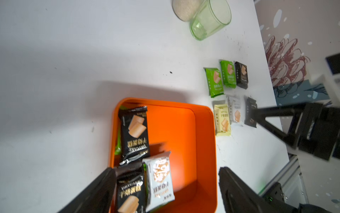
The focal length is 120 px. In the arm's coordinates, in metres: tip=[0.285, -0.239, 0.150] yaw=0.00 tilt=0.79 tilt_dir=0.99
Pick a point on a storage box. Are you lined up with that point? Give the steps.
Storage box: pixel (174, 127)
Spot straight below the gripper: (135, 149)
Gap right in the image ~ 0.089 m
Gap up in the image ~ 0.032 m
Image right, in the arm's axes = (cos(yaw), sin(yaw)) = (cos(0.00), sin(0.00)) = (1.000, 0.000)
Image up, in the arm's axes = (-sin(yaw), cos(yaw)) = (0.000, 1.000)
Move = gap right * image right + gap up * image up = 0.089 * (1.000, 0.000) + 0.032 * (0.000, 1.000) = (0.089, 0.032) m
New position = tip + move = (0.285, -0.239) + (0.089, 0.032) = (0.374, -0.207) m
Distance to move = sqrt(0.089**2 + 0.032**2) = 0.095 m
Lined up (within 0.02 m)? 0.095 >= 0.02, so no
